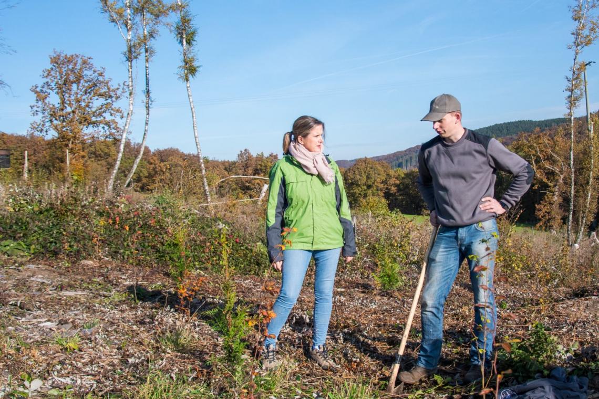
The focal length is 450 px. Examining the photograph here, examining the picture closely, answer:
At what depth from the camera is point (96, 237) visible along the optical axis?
6.79 metres

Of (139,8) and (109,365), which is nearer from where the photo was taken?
(109,365)

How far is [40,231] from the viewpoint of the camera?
22.4ft

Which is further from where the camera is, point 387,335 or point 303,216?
point 387,335

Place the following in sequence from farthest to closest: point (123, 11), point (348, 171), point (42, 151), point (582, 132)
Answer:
point (348, 171)
point (582, 132)
point (42, 151)
point (123, 11)

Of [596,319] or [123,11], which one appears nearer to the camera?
[596,319]

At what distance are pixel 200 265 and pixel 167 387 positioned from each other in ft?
13.7

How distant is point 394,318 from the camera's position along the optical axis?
14.6 feet

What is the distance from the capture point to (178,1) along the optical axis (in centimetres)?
1614

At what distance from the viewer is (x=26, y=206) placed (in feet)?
25.3

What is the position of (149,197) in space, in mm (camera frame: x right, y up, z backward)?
(-3381, 41, -10094)

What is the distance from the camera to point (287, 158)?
323 centimetres

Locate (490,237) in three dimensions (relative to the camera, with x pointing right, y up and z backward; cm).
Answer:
(118, -23, -276)

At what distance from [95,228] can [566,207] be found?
37.6 metres

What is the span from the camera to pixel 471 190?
2.84 meters

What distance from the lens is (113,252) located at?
6.84 meters

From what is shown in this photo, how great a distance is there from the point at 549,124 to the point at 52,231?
75.8 metres

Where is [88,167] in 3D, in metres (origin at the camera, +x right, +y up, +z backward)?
(-10.57, 1.59, -22.38)

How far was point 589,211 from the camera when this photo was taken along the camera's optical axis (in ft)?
94.8

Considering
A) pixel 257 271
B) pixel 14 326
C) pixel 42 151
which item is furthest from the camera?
pixel 42 151

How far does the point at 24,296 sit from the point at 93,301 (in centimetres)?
68

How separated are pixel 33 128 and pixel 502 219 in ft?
78.1

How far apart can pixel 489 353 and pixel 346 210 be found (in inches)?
52.7
